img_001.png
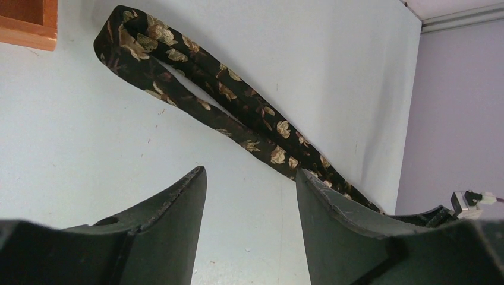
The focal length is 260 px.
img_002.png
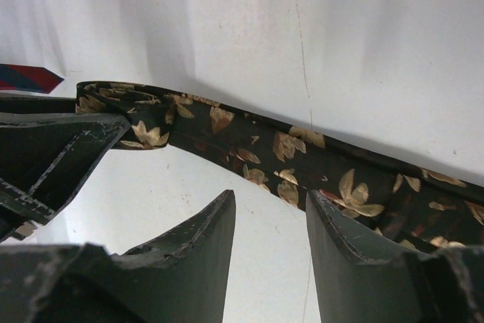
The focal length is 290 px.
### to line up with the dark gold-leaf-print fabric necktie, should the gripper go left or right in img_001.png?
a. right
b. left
b.

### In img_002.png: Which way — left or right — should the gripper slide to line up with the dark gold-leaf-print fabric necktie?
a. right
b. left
a.

